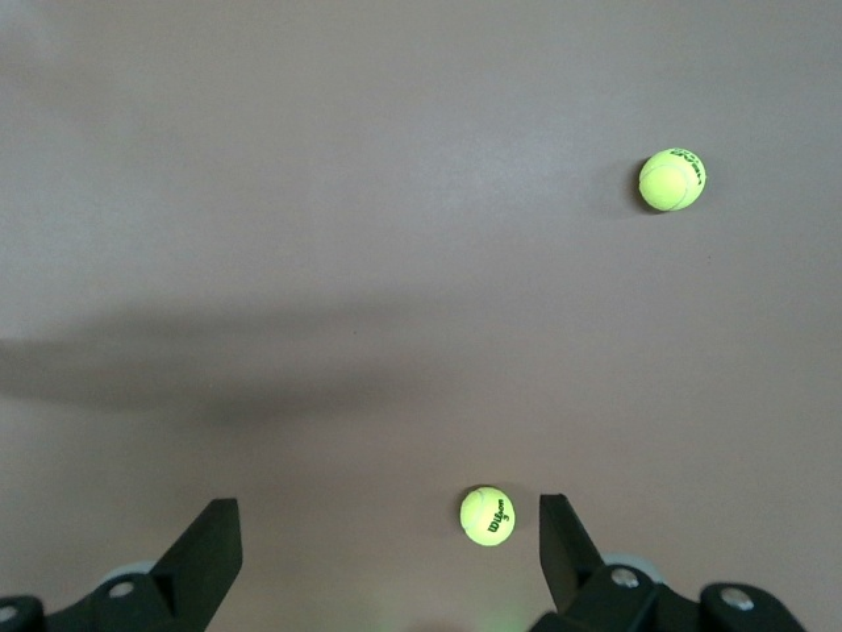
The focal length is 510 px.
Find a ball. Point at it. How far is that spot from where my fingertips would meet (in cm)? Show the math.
Where the fingertips would meet: pixel (390, 503), depth ≈ 16.4 cm
Ball: pixel (674, 177), depth ≈ 54.1 cm
Ahead = object depth − fingertip depth = 54.1 − 16.4 = 37.7 cm
Right of the fingertips ≈ 27.8 cm
Down from the fingertips ≈ -21.0 cm
Distance = √(ahead² + right² + down²) = √(37.7² + 27.8² + (-21.0)²) = 51.3 cm
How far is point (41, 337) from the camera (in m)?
0.640
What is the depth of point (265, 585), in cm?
70.0
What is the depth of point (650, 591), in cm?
10.1
